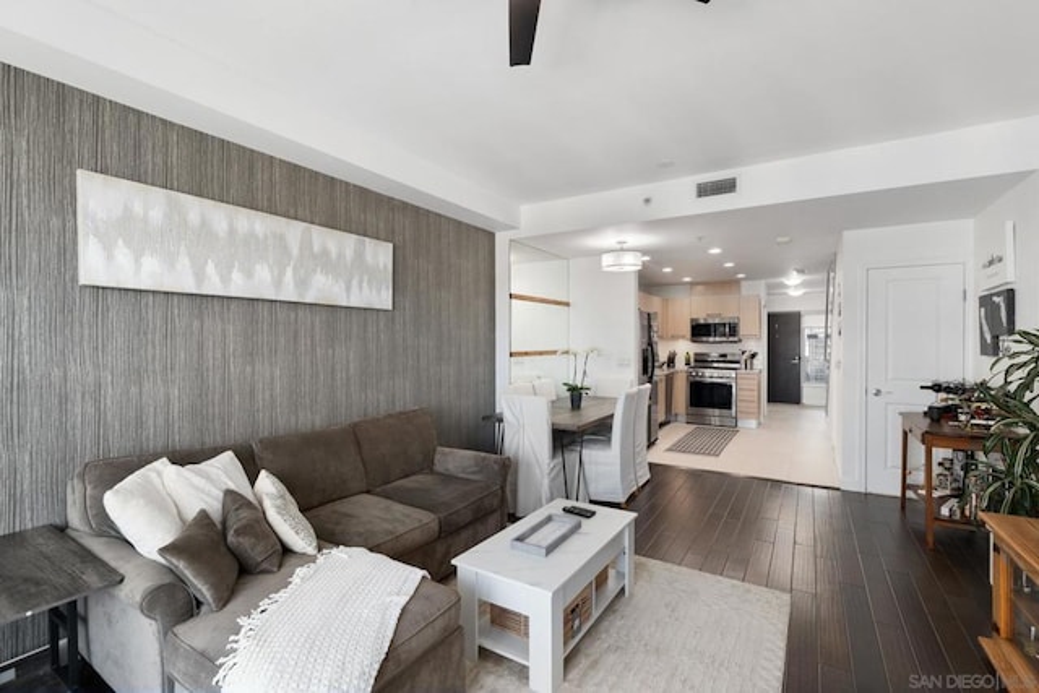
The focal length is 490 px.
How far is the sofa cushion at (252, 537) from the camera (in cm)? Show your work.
Edges: (225, 491), (271, 573)
Physical size across the view ≈ 35.8 cm
Size in pixels = √((271 − 225)² + (573 − 491)²) = 94 px
Depth = focal length × physical size ÷ size in pixels = 490 × 35.8 ÷ 94 = 186.6 cm
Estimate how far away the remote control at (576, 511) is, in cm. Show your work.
Edges: (563, 507), (595, 515)
Physical size across the view ≈ 18.1 cm
Size in pixels = √((595 − 563)² + (515 − 507)²) = 33 px
Depth = focal length × physical size ÷ size in pixels = 490 × 18.1 ÷ 33 = 268.8 cm
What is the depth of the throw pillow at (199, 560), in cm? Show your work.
Edges: (179, 533), (233, 593)
Physical size across the view ≈ 27.3 cm
Size in pixels = √((233 − 179)² + (593 − 533)²) = 81 px
Depth = focal length × physical size ÷ size in pixels = 490 × 27.3 ÷ 81 = 165.1 cm
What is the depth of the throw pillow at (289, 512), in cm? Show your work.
Edges: (261, 469), (315, 555)
Physical size across the view ≈ 43.3 cm
Size in pixels = √((315 − 261)² + (555 − 469)²) = 102 px
Depth = focal length × physical size ÷ size in pixels = 490 × 43.3 ÷ 102 = 208.0 cm
